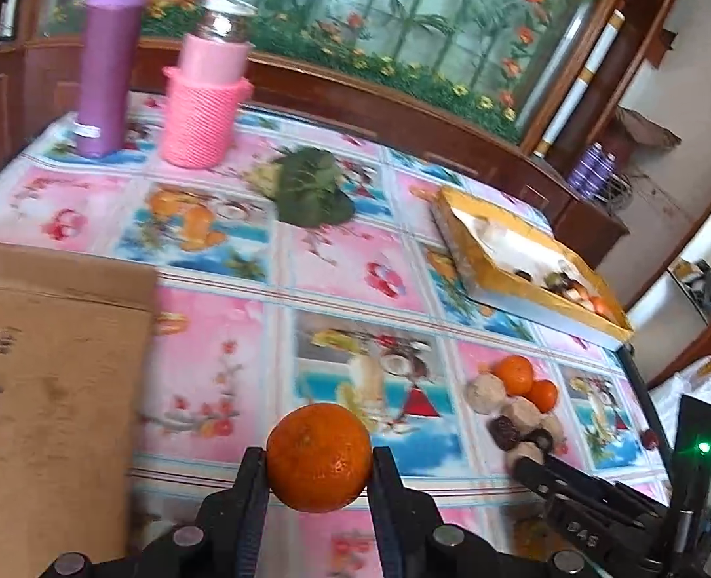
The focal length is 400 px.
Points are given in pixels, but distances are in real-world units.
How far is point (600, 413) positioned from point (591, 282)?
0.267 metres

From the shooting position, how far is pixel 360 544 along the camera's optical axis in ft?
0.619

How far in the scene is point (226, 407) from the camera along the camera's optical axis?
22.1 centimetres

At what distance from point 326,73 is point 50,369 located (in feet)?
3.909

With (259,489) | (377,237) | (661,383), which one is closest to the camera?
(259,489)

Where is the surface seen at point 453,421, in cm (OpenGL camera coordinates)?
(7.5, -9.6, -28.2)

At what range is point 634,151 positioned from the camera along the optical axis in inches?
54.41

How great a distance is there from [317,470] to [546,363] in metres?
0.361

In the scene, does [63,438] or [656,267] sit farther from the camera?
[656,267]

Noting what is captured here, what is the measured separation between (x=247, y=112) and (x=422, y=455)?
20.03 inches

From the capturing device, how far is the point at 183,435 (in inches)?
7.77

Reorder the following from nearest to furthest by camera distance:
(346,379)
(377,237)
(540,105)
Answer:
(346,379) → (377,237) → (540,105)

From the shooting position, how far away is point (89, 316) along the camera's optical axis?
0.724 feet

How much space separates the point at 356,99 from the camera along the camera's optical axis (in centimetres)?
119.4

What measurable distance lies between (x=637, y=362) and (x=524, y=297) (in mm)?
1320

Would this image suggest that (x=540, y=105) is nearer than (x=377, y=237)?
No

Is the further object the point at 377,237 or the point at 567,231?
the point at 567,231

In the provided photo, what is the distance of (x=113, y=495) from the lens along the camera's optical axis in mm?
152

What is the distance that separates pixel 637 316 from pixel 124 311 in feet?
5.168

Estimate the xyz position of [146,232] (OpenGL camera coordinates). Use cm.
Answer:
(-17.1, 5.2, -30.2)

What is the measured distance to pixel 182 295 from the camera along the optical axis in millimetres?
269

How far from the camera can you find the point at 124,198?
0.326 m

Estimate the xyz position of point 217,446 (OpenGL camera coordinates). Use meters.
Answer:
(-0.076, -0.086, -0.200)
